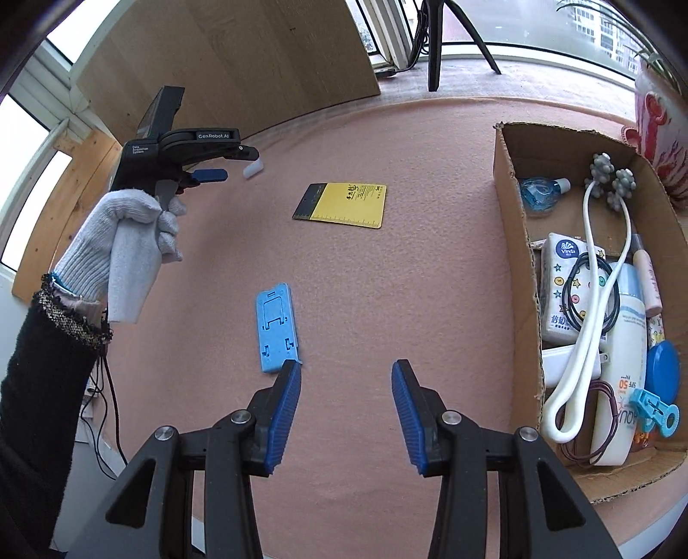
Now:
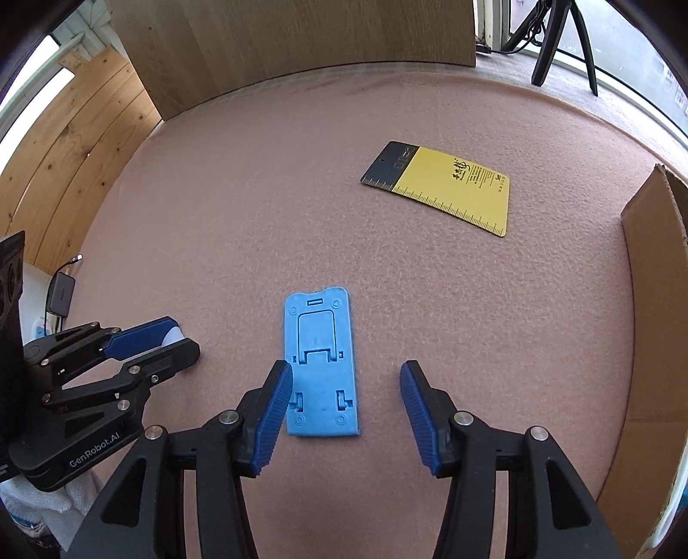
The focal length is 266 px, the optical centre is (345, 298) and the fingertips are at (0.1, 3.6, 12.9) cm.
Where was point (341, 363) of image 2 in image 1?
[286, 324]
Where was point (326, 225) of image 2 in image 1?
[276, 250]
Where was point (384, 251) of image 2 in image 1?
[307, 257]
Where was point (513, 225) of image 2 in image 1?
[387, 217]
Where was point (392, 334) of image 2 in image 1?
[314, 302]
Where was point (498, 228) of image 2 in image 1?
[376, 223]
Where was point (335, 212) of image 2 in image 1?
[280, 240]
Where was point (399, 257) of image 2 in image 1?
[315, 258]
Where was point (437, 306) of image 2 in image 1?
[337, 281]
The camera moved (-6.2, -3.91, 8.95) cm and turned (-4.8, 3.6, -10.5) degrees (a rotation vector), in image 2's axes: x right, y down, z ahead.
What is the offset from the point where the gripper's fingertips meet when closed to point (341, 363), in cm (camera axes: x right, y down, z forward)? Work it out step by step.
Same point in image 1: (286, 324)
Lens distortion: small
Corrected for the turn = (286, 324) rotated by (4.8, -3.6, 10.5) degrees = (267, 289)
Disparity in x = 267 - 341 = -74 px
Pixels from centre = 267 - 345 = -78 px
Depth = (focal length * move right - pixels from centre * move ahead) / disparity = (266 * (-6.2) - (-78) * 8.95) / (-74) = (-1649.2 - (-698.1)) / (-74) = -951.1 / (-74) = 12.9 cm
Right of the camera = (x - centre x) * depth / focal length = (341 - 345) * 12.9 / 266 = -0.2 cm
Down from the camera = (y - centre y) * depth / focal length = (363 - 298) * 12.9 / 266 = 3.2 cm
From the fingertips = (right, down, depth) - fingertips = (-0.2, 3.2, 12.9) - (0.1, 3.6, 12.9) = (-0.3, -0.4, 0.0) cm
Between the fingers? yes
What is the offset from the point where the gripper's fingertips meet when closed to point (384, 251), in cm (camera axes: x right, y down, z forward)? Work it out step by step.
Same point in image 1: (307, 257)
Lens distortion: small
Corrected for the turn = (307, 257) rotated by (4.8, -3.6, 10.5) degrees = (299, 225)
Disparity in x = 299 - 384 = -85 px
Pixels from centre = 299 - 345 = -46 px
Depth = (focal length * move right - pixels from centre * move ahead) / disparity = (266 * (-6.2) - (-46) * 8.95) / (-85) = (-1649.2 - (-411.7)) / (-85) = -1237.5 / (-85) = 14.6 cm
Right of the camera = (x - centre x) * depth / focal length = (384 - 345) * 14.6 / 266 = 2.1 cm
Down from the camera = (y - centre y) * depth / focal length = (251 - 298) * 14.6 / 266 = -2.6 cm
From the fingertips = (right, down, depth) - fingertips = (2.1, -2.6, 14.6) - (0.1, 3.6, 12.9) = (2.0, -6.2, 1.7) cm
Between the fingers? no
